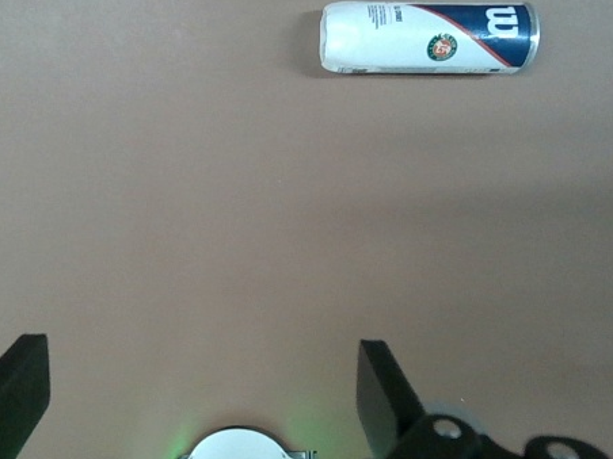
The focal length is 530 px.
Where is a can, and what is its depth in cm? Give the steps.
Position in the image: (366, 37)
Endpoints: (320, 37), (538, 39)
Size in the image = sqrt((538 - 320)^2 + (39 - 37)^2) = 218 px
Actual size ≈ 21.9 cm
Distance = focal length * actual size / size in the image = 530 * 21.9 / 218 = 53.2 cm
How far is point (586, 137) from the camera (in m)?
0.617
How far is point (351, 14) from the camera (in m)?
0.535
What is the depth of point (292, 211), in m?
0.648
